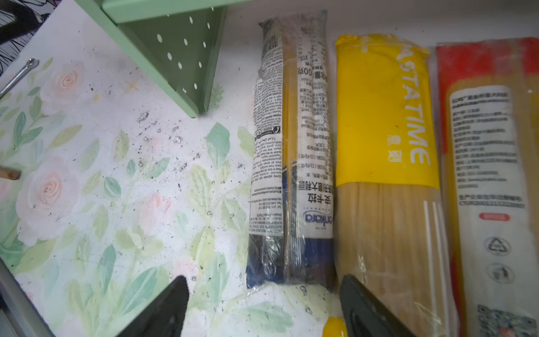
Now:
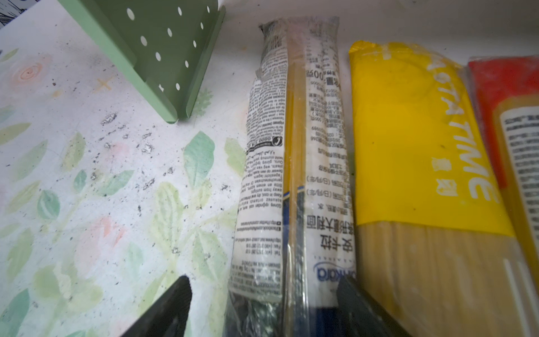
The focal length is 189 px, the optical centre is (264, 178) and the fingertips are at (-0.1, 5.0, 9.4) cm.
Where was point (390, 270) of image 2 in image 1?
[353, 213]
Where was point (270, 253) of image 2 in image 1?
[275, 207]
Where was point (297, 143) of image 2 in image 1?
[291, 130]
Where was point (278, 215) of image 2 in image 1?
[279, 183]
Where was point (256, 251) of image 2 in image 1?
[265, 206]
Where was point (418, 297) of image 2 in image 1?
[368, 227]
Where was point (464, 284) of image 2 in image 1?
[398, 218]
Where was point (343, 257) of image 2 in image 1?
[325, 207]
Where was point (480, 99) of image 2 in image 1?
[439, 81]
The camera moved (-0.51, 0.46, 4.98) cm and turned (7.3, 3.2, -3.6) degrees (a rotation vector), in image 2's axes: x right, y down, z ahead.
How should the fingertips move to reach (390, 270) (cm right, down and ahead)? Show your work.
Match in image 1: (353, 213)
Lens distortion: small
Corrected for the turn = (353, 213) rotated by (-7.3, -3.2, 3.6) degrees = (340, 243)
Disparity in x = 340 - 390 = -50 px
Pixels from centre = 340 - 264 = 76 px
Depth = (focal length * move right - pixels from centre * move ahead) / disparity = (189 * (-0.51) - 76 * 4.98) / (-50) = (-96.39 - 378.48) / (-50) = -474.87 / (-50) = 9.5 cm
Right of the camera: about 6.3 cm
Down from the camera: about 4.3 cm
Offset = (right, down, depth) - fingertips = (6.3, 4.3, 9.5) - (-0.1, 5.0, 9.4) = (6.4, -0.7, 0.1) cm
If I closed now, would that point be between the fingertips? no
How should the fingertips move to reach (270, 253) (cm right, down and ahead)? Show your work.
Match in image 1: (275, 207)
Lens distortion: small, but non-square pixels can throw off triangulation
Estimated depth: about 10.2 cm
Right of the camera: about 0.4 cm
Down from the camera: about 3.8 cm
Offset = (right, down, depth) - fingertips = (0.4, 3.8, 10.2) - (-0.1, 5.0, 9.4) = (0.5, -1.2, 0.8) cm
If I closed now, would that point be between the fingertips? maybe
